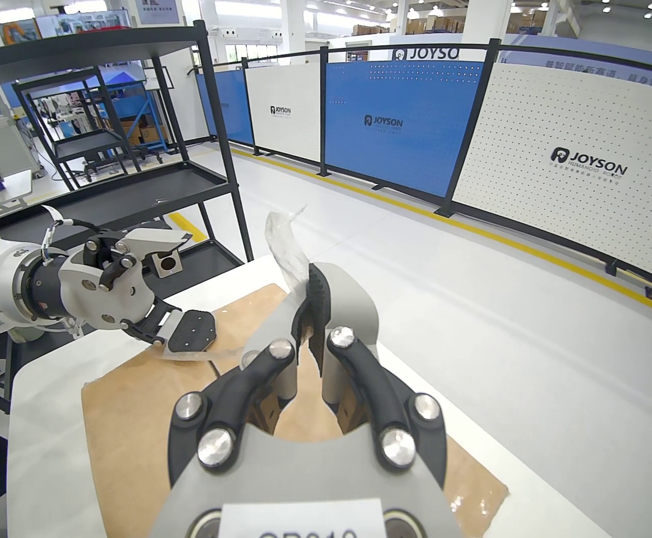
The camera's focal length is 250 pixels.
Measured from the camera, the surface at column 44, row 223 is 57.3 cm away.
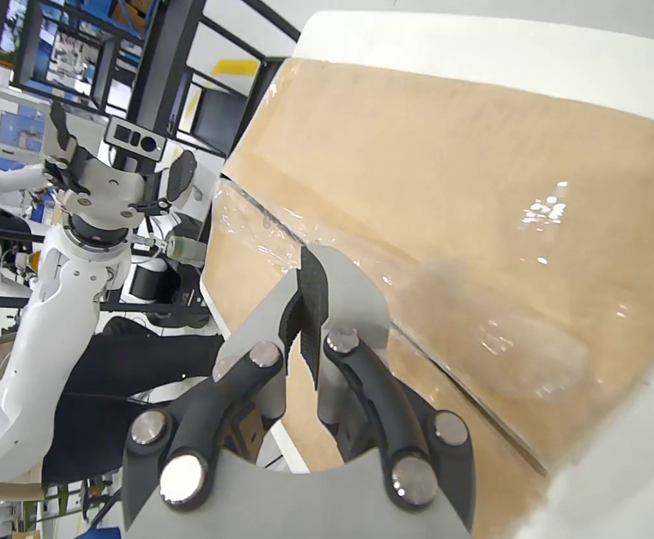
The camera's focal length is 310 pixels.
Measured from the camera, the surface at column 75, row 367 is 72.7 cm away.
